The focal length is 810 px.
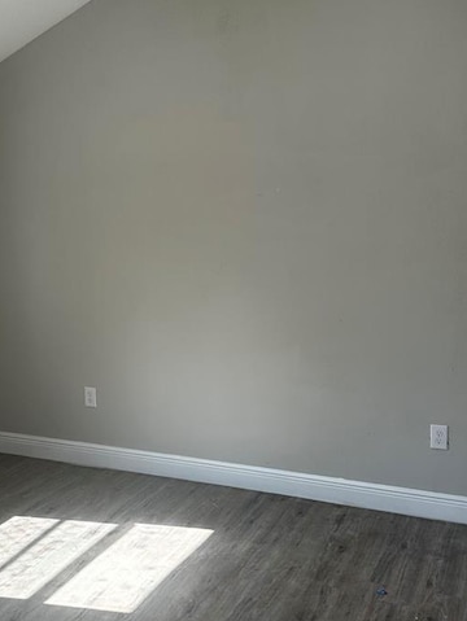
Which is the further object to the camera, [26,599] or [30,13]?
[30,13]

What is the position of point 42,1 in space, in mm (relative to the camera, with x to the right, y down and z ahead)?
(-928, -1497, 3922)

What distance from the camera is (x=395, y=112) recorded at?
3.65 meters

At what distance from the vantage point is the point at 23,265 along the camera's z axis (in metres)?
4.53

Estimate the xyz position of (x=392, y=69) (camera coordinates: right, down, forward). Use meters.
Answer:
(0.70, -1.07, 3.64)

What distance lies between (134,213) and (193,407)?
106 cm

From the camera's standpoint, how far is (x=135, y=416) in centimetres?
439

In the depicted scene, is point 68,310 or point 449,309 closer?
point 449,309

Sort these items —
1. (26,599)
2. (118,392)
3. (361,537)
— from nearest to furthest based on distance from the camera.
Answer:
(26,599) → (361,537) → (118,392)

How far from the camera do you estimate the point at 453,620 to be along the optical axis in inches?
116

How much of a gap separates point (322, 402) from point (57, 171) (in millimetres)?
1860

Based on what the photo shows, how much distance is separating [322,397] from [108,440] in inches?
50.0

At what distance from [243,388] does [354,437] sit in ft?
1.98

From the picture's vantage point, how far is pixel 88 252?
4.34 m

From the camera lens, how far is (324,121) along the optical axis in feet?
12.4

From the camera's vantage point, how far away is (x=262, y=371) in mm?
4063

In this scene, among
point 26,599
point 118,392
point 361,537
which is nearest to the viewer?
point 26,599

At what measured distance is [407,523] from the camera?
380 centimetres

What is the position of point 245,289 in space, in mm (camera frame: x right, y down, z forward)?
(60, -103, 4038)

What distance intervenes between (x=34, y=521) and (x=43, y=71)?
7.61 ft

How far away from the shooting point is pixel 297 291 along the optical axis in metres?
3.93

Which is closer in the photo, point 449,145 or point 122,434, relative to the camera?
point 449,145

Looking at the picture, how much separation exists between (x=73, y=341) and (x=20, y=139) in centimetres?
115
